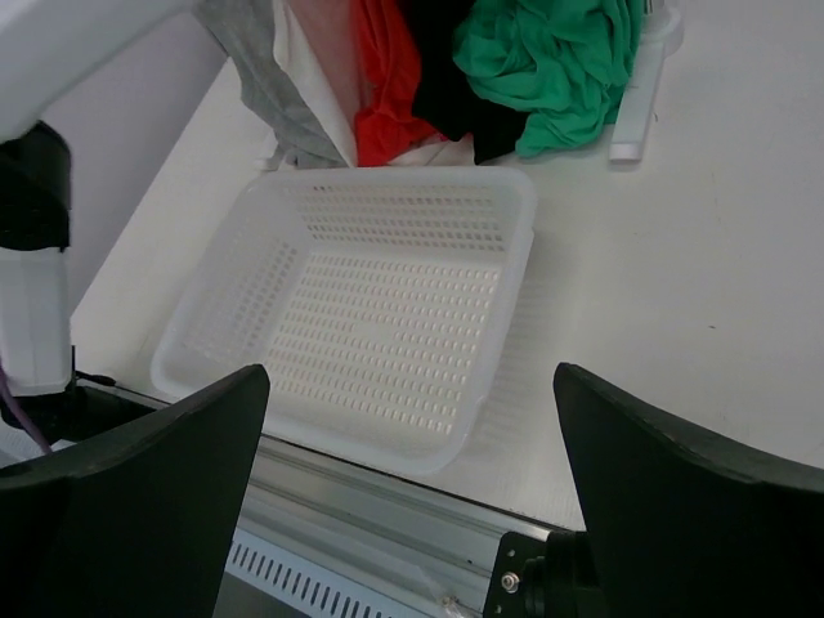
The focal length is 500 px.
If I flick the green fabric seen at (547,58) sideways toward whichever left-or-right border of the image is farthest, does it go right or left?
left

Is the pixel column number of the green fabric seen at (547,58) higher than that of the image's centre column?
yes

